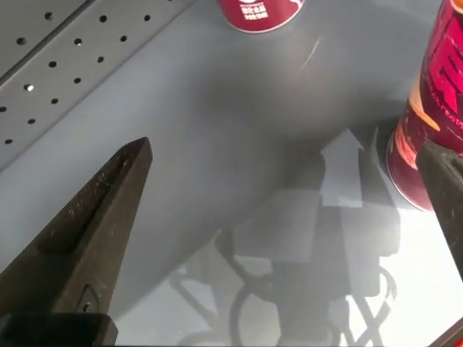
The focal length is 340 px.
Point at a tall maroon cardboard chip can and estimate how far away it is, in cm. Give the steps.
Location: (260, 2)
Opposite edges: (221, 5), (302, 5)
Apparent span = 302 − 221 = 81 px
Actual span ≈ 5.8 cm
Depth = focal length × actual span / apparent span = 340 × 5.8 / 81 = 24.3 cm
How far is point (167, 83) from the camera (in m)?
0.260
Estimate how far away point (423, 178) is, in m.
0.124
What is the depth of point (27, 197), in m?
0.268
